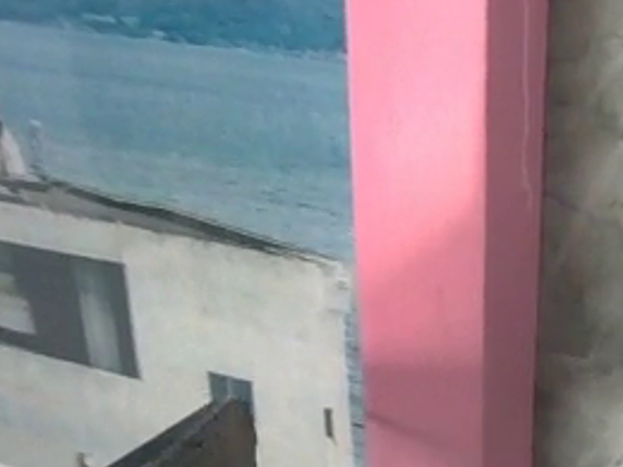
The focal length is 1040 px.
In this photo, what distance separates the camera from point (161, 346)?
195mm

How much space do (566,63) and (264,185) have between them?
2.07 inches

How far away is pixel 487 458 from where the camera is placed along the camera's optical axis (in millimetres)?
149

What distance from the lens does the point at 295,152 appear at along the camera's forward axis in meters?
0.164

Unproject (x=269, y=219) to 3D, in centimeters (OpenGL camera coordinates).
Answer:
(-0.6, 0.2, -17.2)

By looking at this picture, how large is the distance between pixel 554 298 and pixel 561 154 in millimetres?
23

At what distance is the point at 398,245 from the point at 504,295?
0.017m

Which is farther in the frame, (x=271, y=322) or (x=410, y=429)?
(x=271, y=322)

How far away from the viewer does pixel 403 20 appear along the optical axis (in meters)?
0.131

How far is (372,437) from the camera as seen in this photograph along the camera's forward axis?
0.510ft

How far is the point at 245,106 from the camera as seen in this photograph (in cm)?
16.7

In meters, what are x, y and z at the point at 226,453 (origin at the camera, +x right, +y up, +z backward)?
(-0.011, -0.029, -0.138)

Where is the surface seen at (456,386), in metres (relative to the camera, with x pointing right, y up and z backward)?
(0.021, -0.022, -0.144)

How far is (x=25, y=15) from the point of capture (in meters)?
0.186

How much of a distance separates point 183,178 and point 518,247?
6.1 cm

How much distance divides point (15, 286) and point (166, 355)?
36 millimetres

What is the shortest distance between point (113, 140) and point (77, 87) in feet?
0.034

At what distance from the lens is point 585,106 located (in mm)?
144

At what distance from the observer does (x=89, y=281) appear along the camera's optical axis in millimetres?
200
